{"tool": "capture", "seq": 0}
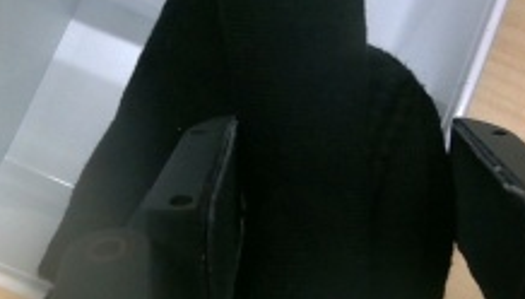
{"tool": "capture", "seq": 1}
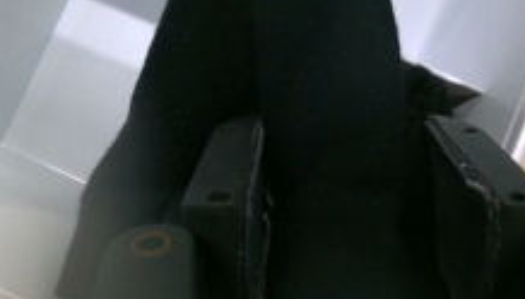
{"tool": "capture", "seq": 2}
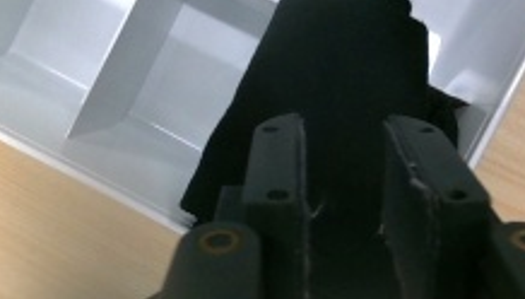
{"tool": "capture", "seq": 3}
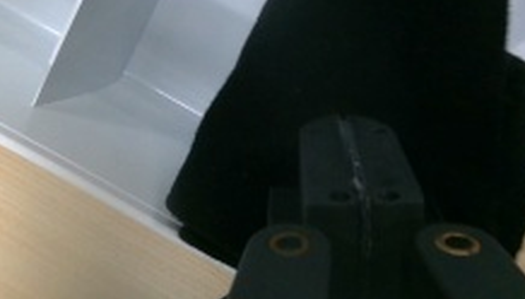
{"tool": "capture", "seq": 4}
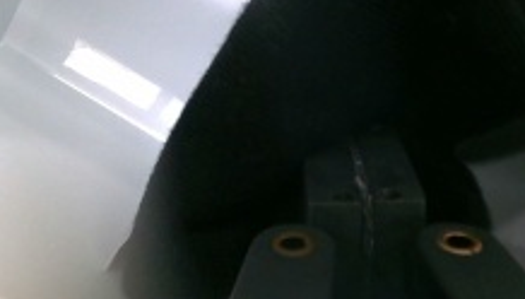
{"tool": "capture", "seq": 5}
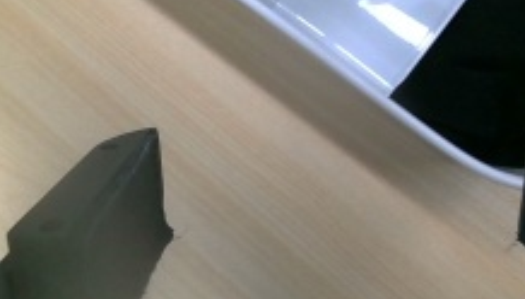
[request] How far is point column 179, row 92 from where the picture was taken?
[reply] 23.1 cm
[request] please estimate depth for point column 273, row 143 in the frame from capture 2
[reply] 9.3 cm
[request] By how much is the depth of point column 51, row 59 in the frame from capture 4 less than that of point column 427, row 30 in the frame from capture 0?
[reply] 2.5 cm
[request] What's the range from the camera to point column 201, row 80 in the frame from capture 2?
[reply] 23.7 cm
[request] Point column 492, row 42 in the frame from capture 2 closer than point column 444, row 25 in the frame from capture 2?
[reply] Yes
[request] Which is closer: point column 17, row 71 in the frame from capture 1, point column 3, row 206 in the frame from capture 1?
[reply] Point column 3, row 206 in the frame from capture 1
